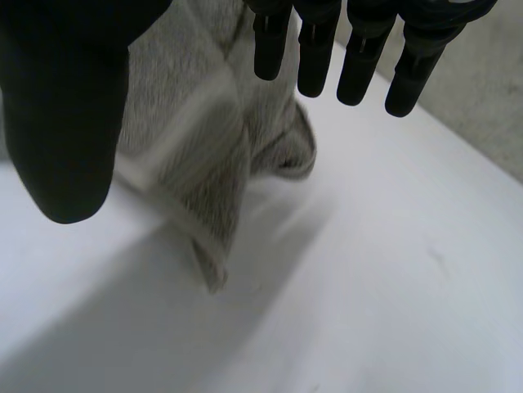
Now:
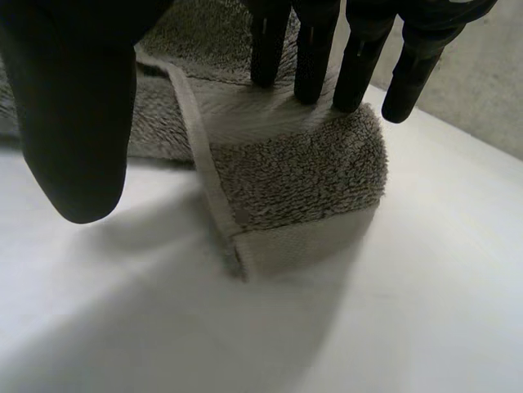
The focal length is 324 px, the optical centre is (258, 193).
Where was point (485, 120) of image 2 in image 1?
[430, 93]
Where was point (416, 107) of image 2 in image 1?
[378, 74]
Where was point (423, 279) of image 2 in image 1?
[318, 200]
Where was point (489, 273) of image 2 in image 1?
[364, 202]
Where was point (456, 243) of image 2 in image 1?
[351, 183]
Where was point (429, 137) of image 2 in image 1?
[374, 105]
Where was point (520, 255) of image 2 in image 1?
[394, 195]
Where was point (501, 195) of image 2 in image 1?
[409, 156]
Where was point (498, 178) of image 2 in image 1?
[417, 143]
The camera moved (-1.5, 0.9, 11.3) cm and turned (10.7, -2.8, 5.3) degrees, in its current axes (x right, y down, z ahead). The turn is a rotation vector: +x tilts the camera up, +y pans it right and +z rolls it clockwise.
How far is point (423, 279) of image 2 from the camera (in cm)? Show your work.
In image 1: (318, 200)
Lens distortion: small
Corrected for the turn = (318, 200) rotated by (-10.7, 2.8, -5.3) degrees = (339, 255)
Shift in x = 339 - 423 = -84 px
Pixels from centre = 339 - 258 = 81 px
Depth = (focal length * move right - pixels from centre * move ahead) / shift = (324 * (-1.5) - 81 * 11.3) / (-84) = (-486 - 915.3) / (-84) = -1401.3 / (-84) = 16.7 cm
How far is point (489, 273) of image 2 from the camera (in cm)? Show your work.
In image 1: (364, 202)
Lens distortion: small
Corrected for the turn = (364, 202) rotated by (-10.7, 2.8, -5.3) degrees = (387, 253)
Shift in x = 387 - 489 = -102 px
Pixels from centre = 387 - 258 = 129 px
Depth = (focal length * move right - pixels from centre * move ahead) / shift = (324 * (-1.5) - 129 * 11.3) / (-102) = (-486 - 1457.7) / (-102) = -1943.7 / (-102) = 19.1 cm
